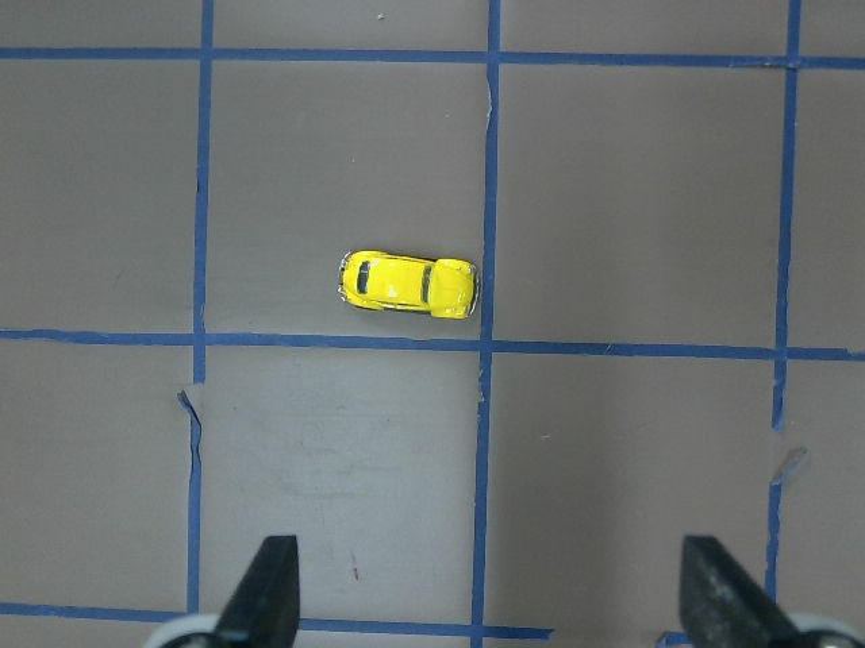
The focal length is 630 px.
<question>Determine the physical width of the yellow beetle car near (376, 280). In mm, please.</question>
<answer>42 millimeters</answer>
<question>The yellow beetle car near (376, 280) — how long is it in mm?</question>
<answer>113 millimeters</answer>
